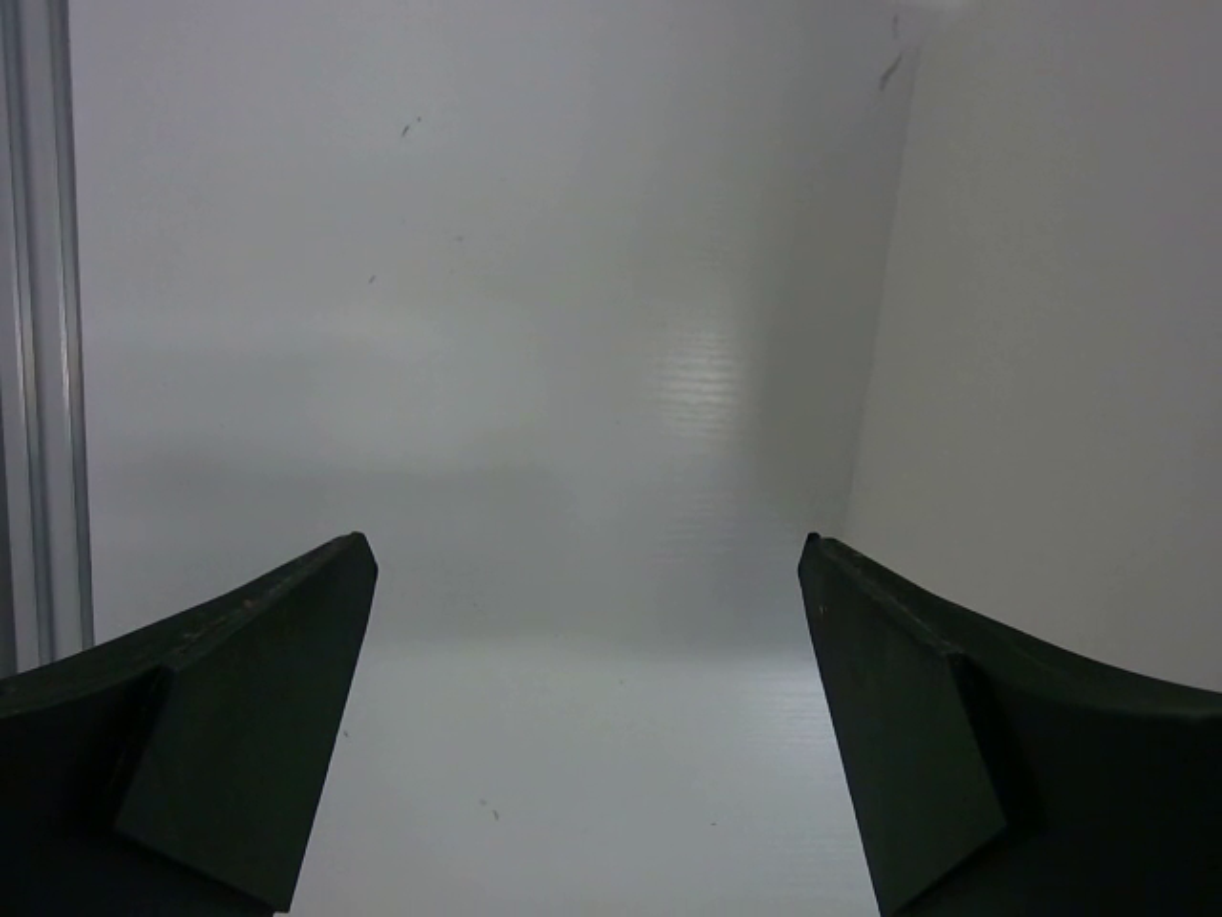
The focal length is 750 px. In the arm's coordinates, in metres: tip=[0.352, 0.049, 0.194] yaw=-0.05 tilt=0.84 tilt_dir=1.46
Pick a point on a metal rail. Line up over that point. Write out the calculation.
Metal rail: pixel (42, 323)
Where the gripper would land: (572, 488)
Gap right in the image ≈ -0.226 m
Gap up in the image ≈ 0.074 m
Image right, in the arm's axes = (cos(yaw), sin(yaw)) = (cos(-0.05), sin(-0.05)) = (0.999, -0.050)
Image up, in the arm's axes = (-sin(yaw), cos(yaw)) = (0.050, 0.999)
Move = gap right × image right + gap up × image up = -0.226 × (0.999, -0.050) + 0.074 × (0.050, 0.999) = (-0.222, 0.085) m
Target = tip + move = (0.352, 0.049) + (-0.222, 0.085) = (0.130, 0.134) m
Distance to move = √((-0.222)² + 0.085²) = 0.238 m
Lined up already (within 0.02 m)? 0.238 ≥ 0.02, so no
